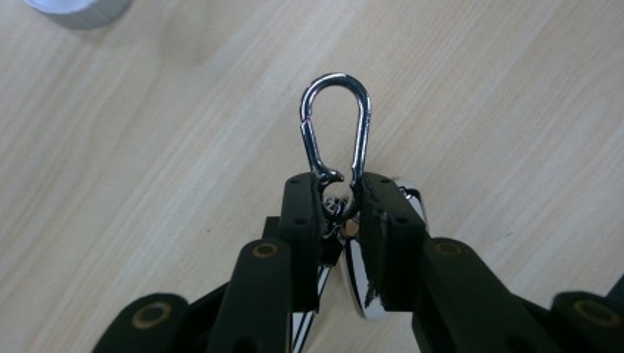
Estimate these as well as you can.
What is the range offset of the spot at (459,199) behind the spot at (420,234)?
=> 90 mm
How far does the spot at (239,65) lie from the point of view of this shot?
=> 170 mm
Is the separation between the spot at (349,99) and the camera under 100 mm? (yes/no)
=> no
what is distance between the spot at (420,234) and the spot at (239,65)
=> 135 mm
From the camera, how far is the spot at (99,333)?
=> 176 mm
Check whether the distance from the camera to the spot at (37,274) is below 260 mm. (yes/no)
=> yes
